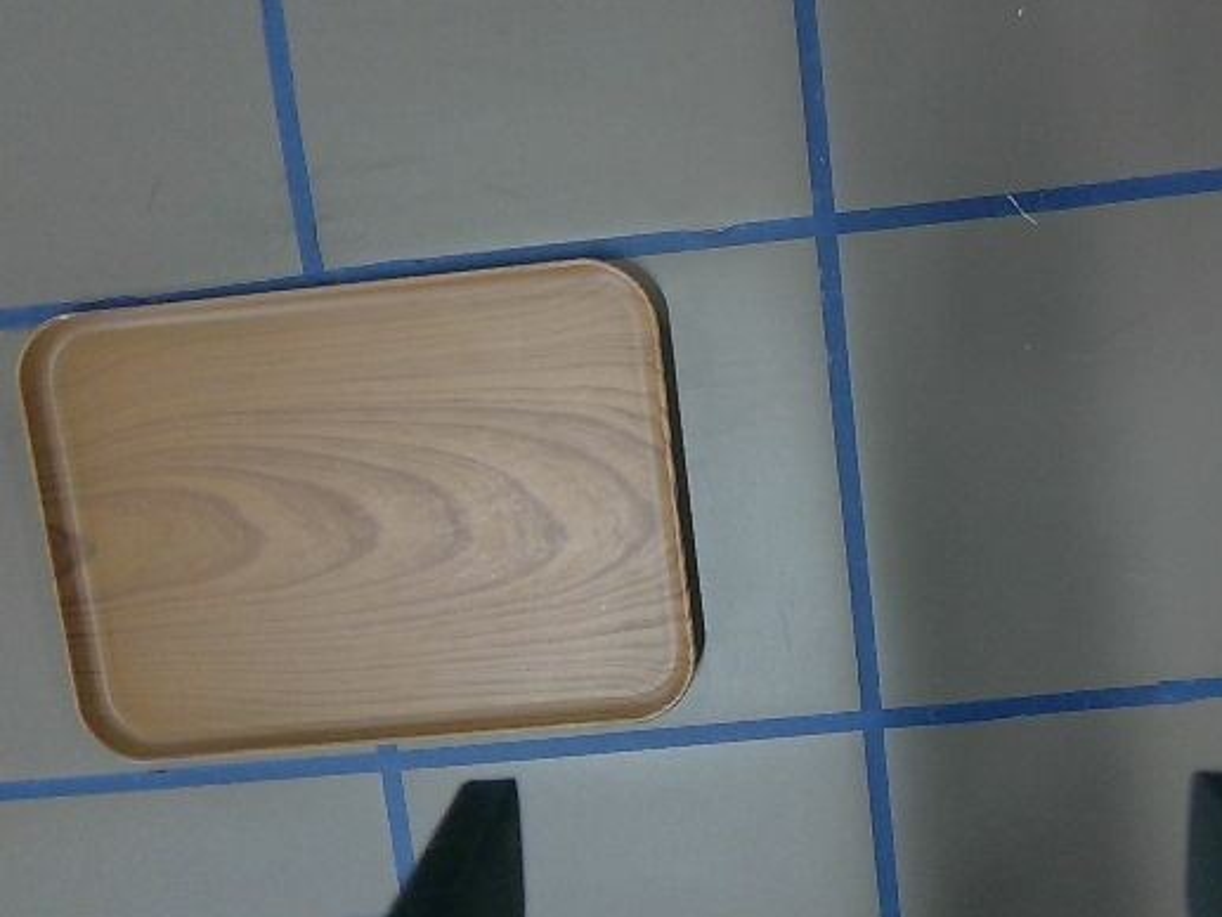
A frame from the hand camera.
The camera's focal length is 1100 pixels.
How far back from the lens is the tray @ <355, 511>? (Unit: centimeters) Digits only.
53.2
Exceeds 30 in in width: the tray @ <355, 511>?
Nope.
